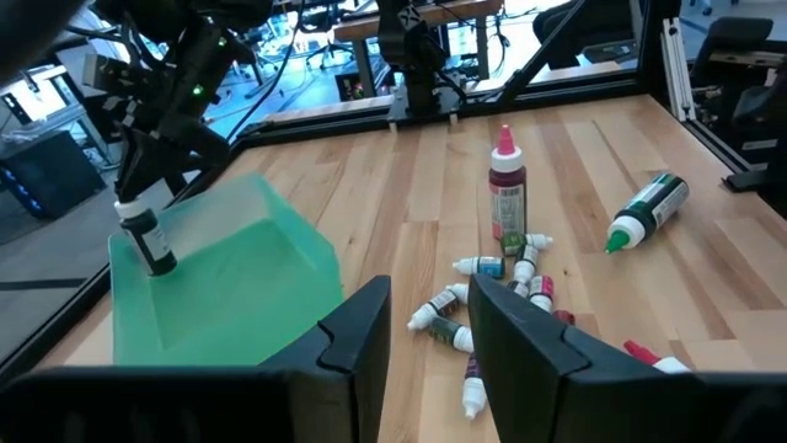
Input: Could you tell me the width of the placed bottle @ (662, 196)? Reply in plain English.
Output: Maybe 0.033 m.
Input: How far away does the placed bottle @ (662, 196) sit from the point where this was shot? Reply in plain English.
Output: The placed bottle @ (662, 196) sits about 0.367 m away.
